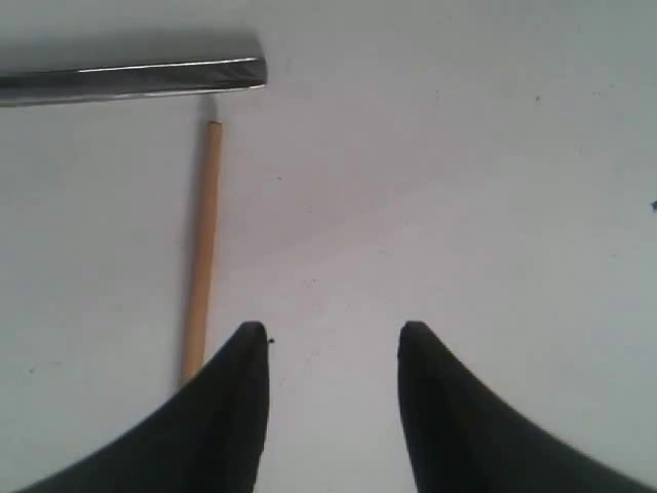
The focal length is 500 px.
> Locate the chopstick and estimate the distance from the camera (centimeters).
202,247, 17.3 cm
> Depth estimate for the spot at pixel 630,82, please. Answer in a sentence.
Along the camera's viewing axis, the spot at pixel 630,82 is 17.5 cm out.
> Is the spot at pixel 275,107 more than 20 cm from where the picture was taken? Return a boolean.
False
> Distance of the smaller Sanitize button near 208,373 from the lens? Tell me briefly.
There isn't a smaller Sanitize button in this view.
